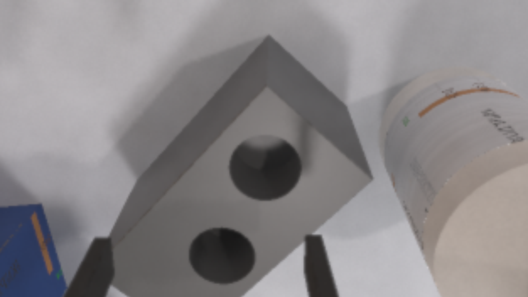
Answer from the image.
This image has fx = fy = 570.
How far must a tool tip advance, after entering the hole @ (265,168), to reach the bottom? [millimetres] 25 mm
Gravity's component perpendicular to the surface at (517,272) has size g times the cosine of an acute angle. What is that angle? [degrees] 57 degrees
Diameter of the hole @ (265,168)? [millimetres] 24 mm
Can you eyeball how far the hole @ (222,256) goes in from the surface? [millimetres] 31 mm
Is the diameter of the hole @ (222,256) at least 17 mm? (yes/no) yes
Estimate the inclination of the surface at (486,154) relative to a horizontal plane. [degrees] 89 degrees
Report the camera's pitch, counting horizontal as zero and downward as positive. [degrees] 67 degrees
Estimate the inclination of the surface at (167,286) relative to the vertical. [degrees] 90 degrees
